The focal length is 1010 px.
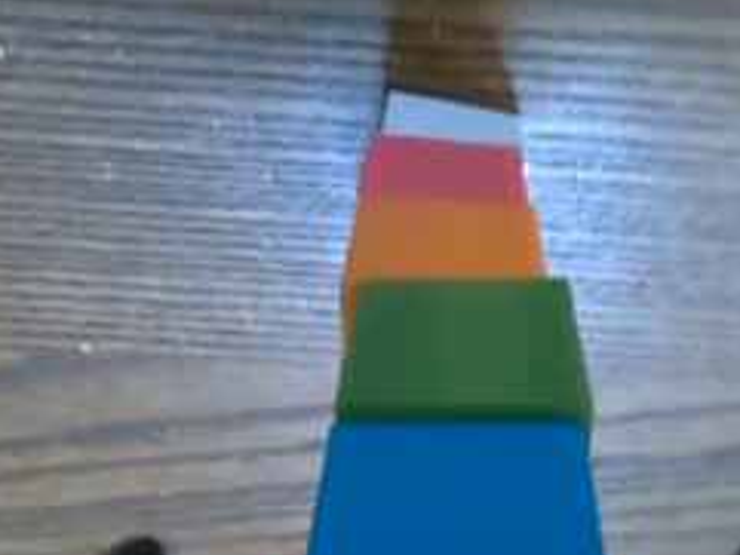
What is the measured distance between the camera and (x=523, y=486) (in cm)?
9.7

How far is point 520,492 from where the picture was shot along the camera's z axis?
9.7 centimetres

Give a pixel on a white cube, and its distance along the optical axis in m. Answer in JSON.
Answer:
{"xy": [455, 121], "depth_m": 0.188}

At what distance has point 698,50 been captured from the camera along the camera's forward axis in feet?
0.60

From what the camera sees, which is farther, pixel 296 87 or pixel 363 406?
pixel 296 87

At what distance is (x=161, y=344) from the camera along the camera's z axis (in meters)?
0.22

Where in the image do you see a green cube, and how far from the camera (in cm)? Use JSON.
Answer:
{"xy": [462, 354], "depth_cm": 11.3}

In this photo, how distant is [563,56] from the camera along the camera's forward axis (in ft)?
0.60

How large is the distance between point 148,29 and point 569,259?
9.2cm

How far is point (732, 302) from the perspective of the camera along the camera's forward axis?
20.4 centimetres

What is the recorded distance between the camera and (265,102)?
7.59 inches

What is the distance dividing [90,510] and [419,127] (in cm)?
12.5

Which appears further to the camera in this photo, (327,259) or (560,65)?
(327,259)

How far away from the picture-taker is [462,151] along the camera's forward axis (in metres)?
0.17

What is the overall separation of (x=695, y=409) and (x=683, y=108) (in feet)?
0.23

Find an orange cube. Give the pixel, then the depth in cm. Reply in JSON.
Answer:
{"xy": [449, 243], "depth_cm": 13.9}

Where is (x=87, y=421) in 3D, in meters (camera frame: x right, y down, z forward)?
(-0.063, 0.032, 0.230)

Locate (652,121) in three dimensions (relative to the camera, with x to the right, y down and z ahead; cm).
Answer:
(5.4, -3.0, 18.8)

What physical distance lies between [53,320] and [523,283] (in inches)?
5.03

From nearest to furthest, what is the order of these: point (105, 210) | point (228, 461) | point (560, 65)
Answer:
point (560, 65)
point (105, 210)
point (228, 461)
